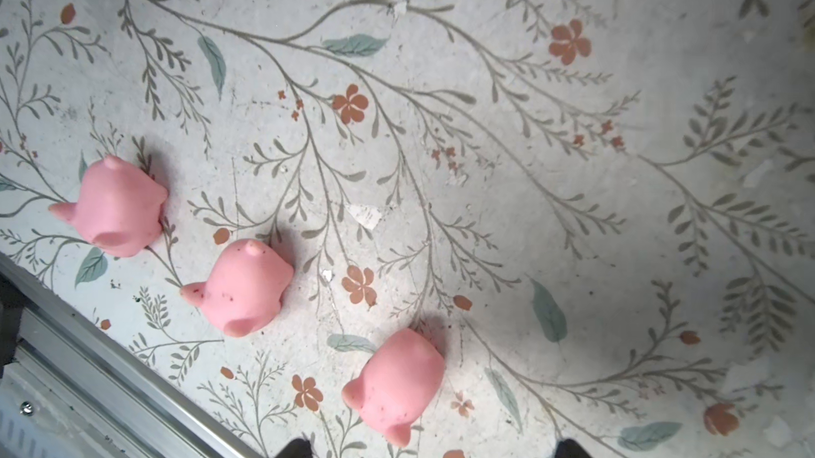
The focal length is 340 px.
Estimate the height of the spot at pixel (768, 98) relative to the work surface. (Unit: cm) 0.0 centimeters.
